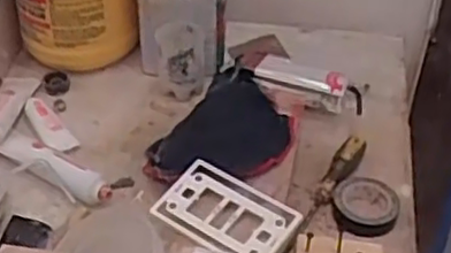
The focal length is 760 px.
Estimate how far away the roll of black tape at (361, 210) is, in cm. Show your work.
Edges: (331, 206), (400, 206)
Actual span ≈ 6.8 cm
Apparent span = 400 − 331 = 69 px
Depth = focal length × actual span ÷ apparent span = 760 × 6.8 ÷ 69 = 74.9 cm
